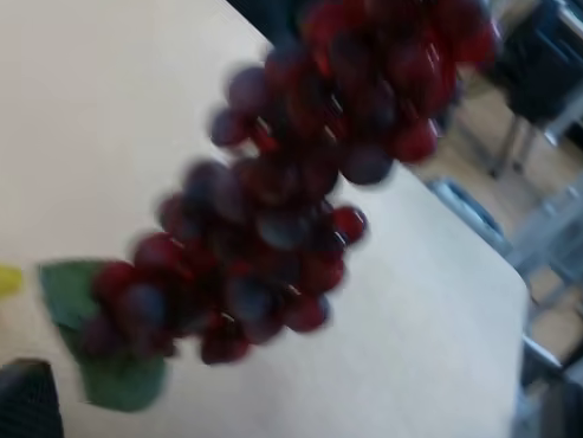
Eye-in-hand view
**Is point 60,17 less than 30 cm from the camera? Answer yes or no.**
no

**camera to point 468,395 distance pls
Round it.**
55 cm

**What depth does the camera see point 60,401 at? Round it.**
33 cm

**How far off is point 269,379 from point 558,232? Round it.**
80 cm

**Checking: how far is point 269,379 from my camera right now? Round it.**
42 cm

